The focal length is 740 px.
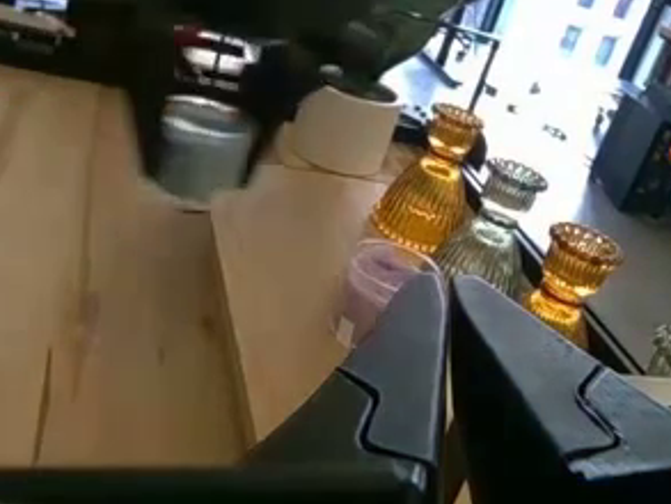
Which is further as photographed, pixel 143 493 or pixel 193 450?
pixel 193 450

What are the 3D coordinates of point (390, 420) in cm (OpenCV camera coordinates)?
(0.5, 1.5, 6.6)

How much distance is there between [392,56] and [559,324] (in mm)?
374

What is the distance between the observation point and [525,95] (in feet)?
14.294

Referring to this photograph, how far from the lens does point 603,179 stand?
3.607 m

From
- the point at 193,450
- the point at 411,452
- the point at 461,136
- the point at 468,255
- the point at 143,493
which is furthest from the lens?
the point at 461,136

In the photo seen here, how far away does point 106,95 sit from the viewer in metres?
0.714

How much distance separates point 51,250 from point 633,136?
3411 millimetres

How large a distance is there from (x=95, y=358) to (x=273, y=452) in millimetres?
365

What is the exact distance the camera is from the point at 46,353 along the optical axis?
1.304ft

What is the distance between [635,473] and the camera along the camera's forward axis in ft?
0.181

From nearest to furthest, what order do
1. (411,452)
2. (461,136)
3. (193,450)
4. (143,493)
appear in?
1. (143,493)
2. (411,452)
3. (193,450)
4. (461,136)

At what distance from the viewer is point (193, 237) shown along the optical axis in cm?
53.6

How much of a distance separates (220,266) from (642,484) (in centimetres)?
39.1

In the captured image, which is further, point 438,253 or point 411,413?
point 438,253

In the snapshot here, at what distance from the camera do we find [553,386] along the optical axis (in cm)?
7.2

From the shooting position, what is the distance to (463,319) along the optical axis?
0.092 metres

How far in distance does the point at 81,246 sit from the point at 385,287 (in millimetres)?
215

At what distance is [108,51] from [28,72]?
75 millimetres

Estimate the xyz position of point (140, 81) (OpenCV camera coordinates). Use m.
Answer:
(-0.096, -0.085, 0.371)

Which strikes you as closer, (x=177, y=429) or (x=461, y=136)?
(x=177, y=429)

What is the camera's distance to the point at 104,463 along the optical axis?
1.144 feet

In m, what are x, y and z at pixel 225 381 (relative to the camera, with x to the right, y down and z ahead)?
(-0.058, 0.069, 0.417)
